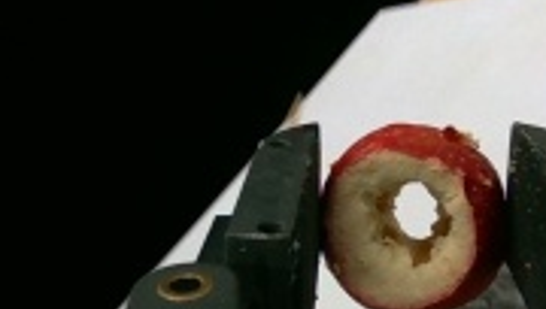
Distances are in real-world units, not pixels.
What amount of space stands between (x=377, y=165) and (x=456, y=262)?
0.02m

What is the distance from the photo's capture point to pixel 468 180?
0.301 ft

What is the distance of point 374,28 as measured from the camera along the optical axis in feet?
1.98

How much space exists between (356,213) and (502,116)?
0.29 metres

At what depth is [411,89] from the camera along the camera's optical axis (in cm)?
45.9

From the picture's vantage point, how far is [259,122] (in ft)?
4.88

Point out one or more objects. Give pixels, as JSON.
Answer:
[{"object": "cored fruit ring", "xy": [414, 219]}]

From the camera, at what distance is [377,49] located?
0.56 m

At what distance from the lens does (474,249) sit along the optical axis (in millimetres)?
92

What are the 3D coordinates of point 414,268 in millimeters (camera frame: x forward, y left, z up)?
(94, -21, -16)

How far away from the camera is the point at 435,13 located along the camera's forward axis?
53.3 cm

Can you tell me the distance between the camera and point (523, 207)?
0.09m

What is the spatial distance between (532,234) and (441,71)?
0.38m

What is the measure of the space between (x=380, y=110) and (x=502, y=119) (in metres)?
0.13

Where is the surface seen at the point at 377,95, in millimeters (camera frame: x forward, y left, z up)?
(492, -81, 45)
